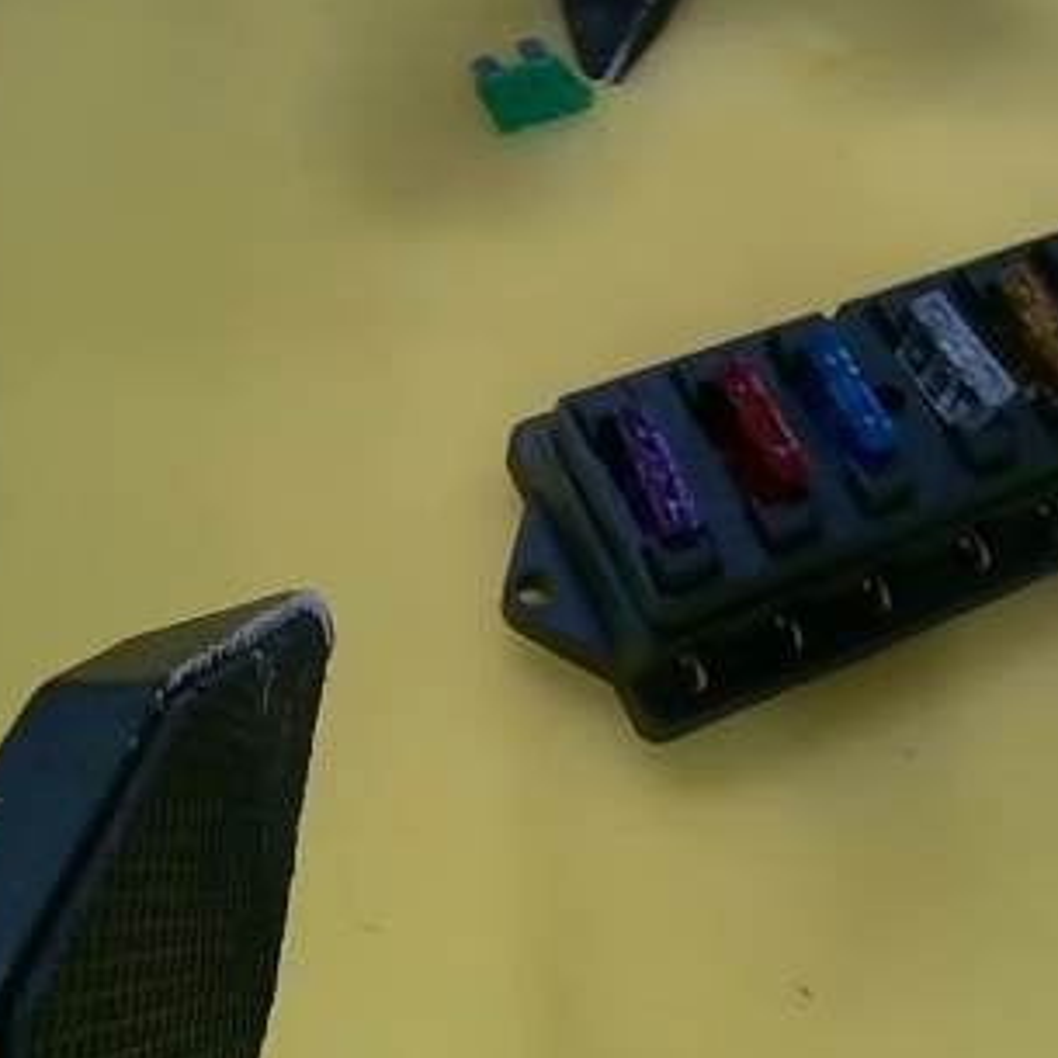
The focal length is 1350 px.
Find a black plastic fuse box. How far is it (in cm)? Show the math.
Pixel: (764, 504)
Endpoints: (774, 330), (905, 632)
Size in pixels = √((905 - 774)² + (632 - 330)²) = 329 px
True size ≈ 4.6 cm
Distance from the camera = focal length × true size / size in pixels = 1350 × 4.6 / 329 = 18.9 cm
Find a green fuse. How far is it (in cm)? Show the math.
Pixel: (525, 95)
Endpoints: (484, 99), (569, 71)
Size in pixels = √((569 - 484)² + (99 - 71)²) = 89 px
True size ≈ 1.6 cm
Distance from the camera = focal length × true size / size in pixels = 1350 × 1.6 / 89 = 24.3 cm
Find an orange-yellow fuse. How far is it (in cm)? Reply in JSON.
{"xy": [1052, 338], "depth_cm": 19.0}
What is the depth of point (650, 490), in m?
0.173
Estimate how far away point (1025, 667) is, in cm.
20.4
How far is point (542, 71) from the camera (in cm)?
23.5
